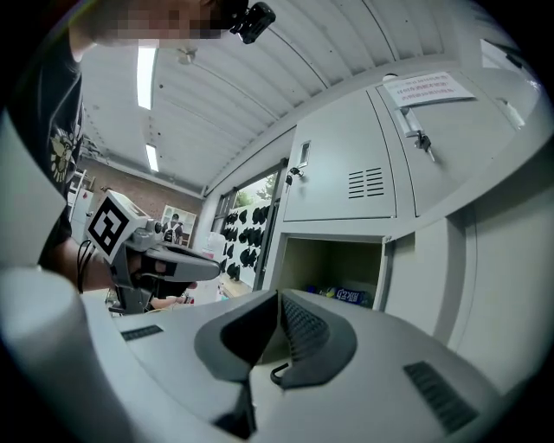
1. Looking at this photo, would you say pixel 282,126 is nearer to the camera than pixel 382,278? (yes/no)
no
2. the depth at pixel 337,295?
37.1 cm, roughly.
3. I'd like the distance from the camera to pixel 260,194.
Approximately 219.5 cm.
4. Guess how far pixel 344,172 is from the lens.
Approximately 26.0 cm.
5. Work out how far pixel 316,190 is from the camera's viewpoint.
30.6 cm.
